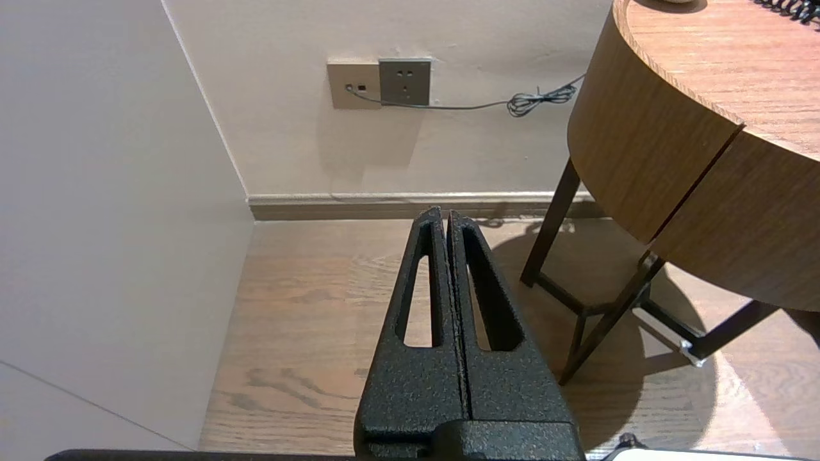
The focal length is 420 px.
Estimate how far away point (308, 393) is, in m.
0.852
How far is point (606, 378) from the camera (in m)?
0.854
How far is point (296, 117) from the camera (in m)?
0.859
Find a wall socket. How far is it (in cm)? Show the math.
Location: (391, 80)
Edge pixels: (330, 86), (429, 80)
Span in the image = √((429 − 330)² + (86 − 80)²) = 99 px
Actual span ≈ 18.9 cm
Depth = focal length × actual span ÷ span in the image = 420 × 18.9 ÷ 99 = 80.2 cm
